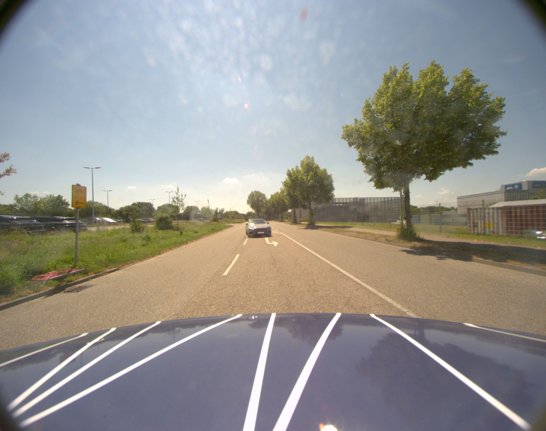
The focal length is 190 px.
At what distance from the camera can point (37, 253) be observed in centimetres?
708

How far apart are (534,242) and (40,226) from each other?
25.1 meters

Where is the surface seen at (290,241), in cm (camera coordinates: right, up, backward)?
(107, -156, -1279)

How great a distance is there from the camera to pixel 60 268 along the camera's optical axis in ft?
18.3

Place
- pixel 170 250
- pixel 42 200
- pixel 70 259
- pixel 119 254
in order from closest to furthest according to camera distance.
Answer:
1. pixel 70 259
2. pixel 119 254
3. pixel 170 250
4. pixel 42 200

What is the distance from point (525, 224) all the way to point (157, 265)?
20.9 metres

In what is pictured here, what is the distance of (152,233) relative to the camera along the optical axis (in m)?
15.8

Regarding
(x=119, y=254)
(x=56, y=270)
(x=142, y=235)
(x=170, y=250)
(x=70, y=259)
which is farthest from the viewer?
(x=142, y=235)

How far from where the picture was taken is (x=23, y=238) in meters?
7.20

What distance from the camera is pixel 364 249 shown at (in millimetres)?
8617

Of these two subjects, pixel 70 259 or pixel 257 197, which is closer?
pixel 70 259

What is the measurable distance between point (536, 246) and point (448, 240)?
289 cm

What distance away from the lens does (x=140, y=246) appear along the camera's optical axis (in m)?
10.4

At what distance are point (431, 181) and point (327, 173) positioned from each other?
48.8 feet

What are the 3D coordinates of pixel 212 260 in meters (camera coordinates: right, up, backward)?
(-2.54, -1.76, -7.91)

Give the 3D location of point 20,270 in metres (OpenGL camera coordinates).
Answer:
(-6.19, -1.29, -4.67)

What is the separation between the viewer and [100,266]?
6.27m

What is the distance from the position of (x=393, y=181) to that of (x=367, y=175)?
1471mm

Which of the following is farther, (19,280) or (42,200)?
(42,200)

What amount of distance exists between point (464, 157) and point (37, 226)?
2020cm

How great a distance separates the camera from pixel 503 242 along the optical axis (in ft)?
29.7

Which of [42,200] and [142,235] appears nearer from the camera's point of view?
[142,235]

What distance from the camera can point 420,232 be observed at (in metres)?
14.5
